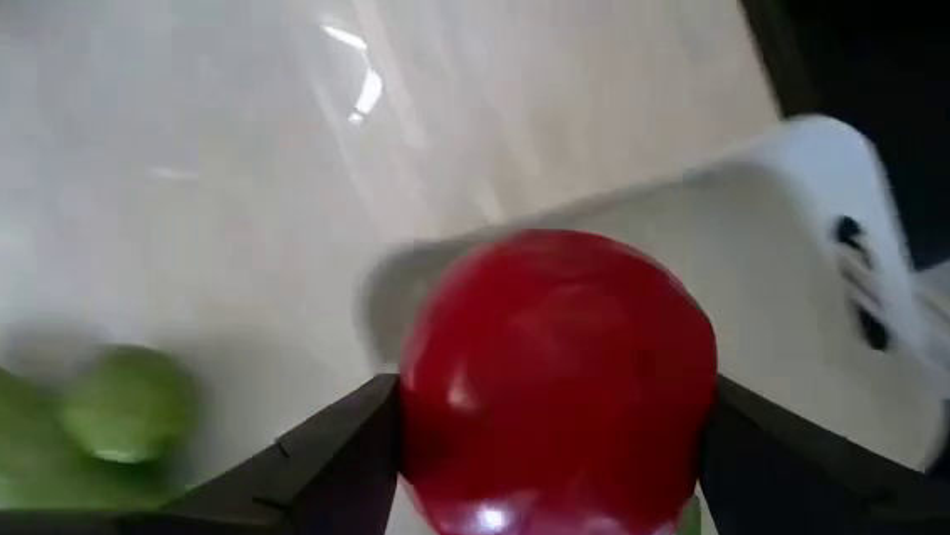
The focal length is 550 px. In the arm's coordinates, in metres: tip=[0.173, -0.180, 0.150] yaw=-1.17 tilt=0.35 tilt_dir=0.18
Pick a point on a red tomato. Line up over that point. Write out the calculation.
Red tomato: at (554, 404)
Where the gripper would land: (548, 402)
Gap right in the image ~ -0.003 m
Gap up in the image ~ 0.004 m
Image right, in the arm's axes = (cos(yaw), sin(yaw)) = (cos(-1.17), sin(-1.17)) = (0.390, -0.921)
Image up, in the arm's axes = (-sin(yaw), cos(yaw)) = (0.921, 0.390)
Move = gap right * image right + gap up * image up = -0.003 * (0.390, -0.921) + 0.004 * (0.921, 0.390) = (0.003, 0.004) m
Goal = tip + move = (0.173, -0.180) + (0.003, 0.004) = (0.176, -0.176) m
Distance to move = sqrt(0.003**2 + 0.004**2) = 0.005 m
Lined up before moving (within 0.02 m)? 0.005 < 0.02, so yes
